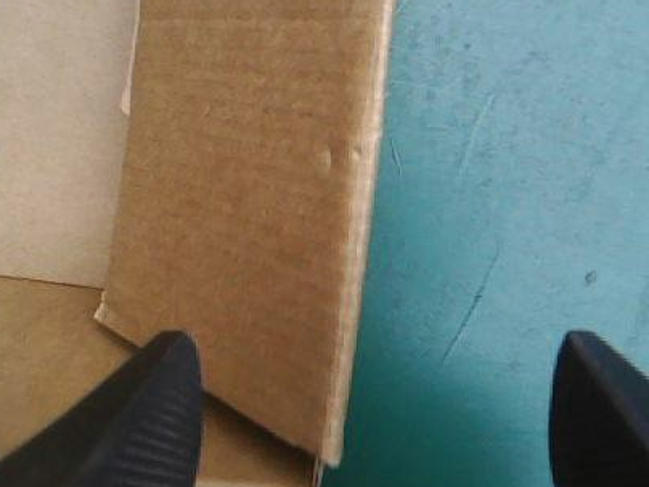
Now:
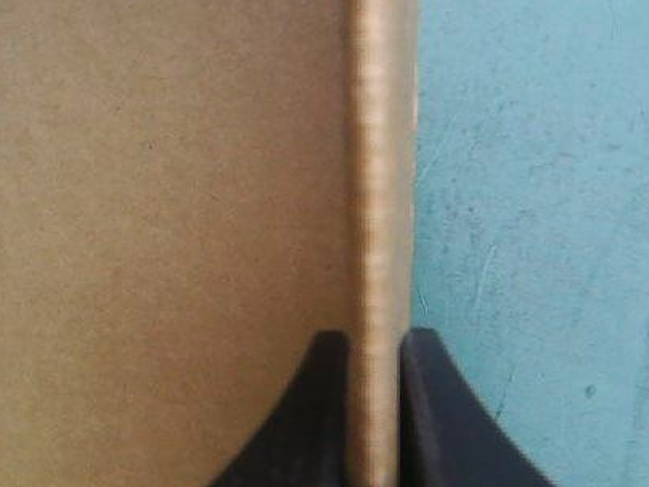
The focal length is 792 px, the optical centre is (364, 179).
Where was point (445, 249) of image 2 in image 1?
[430, 95]
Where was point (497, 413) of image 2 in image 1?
[475, 298]
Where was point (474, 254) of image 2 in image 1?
[466, 104]
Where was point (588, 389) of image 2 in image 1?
[589, 276]
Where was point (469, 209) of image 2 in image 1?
[466, 45]
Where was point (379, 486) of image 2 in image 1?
moved
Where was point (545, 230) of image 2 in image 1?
[559, 79]
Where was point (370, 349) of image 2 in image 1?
moved
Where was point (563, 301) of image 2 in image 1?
[570, 169]
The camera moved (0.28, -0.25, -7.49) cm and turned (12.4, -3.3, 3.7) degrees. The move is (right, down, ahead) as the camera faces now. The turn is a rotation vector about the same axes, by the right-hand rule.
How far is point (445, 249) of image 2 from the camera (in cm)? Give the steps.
Match in image 1: (430, 95)
Lens distortion: small
Without the rotation = (430, 95) rotated by (-12.4, 3.3, -3.7) degrees = (476, 261)
Parallax in x = 476 - 445 = 31 px
Pixels from centre = 476 - 364 = 112 px
Depth = (focal length * move right - pixels from centre * move ahead) / parallax = (792 * 0.28 - 112 * (-7.49)) / 31 = (221.76 - (-838.88)) / 31 = 1060.64 / 31 = 34.2 cm
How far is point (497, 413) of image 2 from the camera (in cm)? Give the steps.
Match in image 1: (475, 298)
Lens distortion: small
Without the rotation = (475, 298) rotated by (-12.4, 3.3, -3.7) degrees = (544, 475)
Parallax in y = 475 - 413 = 62 px
Pixels from centre = 475 - 179 = 296 px
Depth = (focal length * move down - pixels from centre * move ahead) / parallax = (792 * (-0.25) - 296 * (-7.49)) / 62 = (-198 - (-2217.04)) / 62 = 2019.04 / 62 = 32.6 cm
